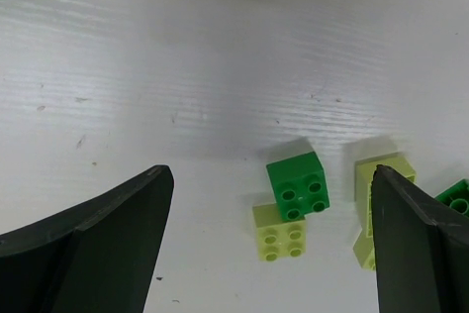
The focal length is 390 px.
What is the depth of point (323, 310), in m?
0.330
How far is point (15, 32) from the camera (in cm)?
17.2
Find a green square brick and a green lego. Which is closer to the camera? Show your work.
Green square brick: pixel (462, 196), depth ≈ 27.5 cm
Green lego: pixel (297, 178), depth ≈ 22.2 cm
Comparison: 22.2 < 27.5
Answer: green lego
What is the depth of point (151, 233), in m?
0.129
